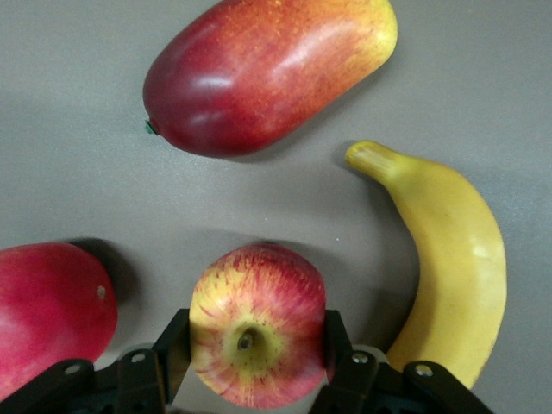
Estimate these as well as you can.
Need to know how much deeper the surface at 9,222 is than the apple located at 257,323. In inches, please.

2.7in

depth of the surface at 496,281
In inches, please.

6.1in

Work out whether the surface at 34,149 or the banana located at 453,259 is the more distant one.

the surface at 34,149

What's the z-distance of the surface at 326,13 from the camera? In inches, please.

5.3in

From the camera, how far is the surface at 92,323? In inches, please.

6.5in

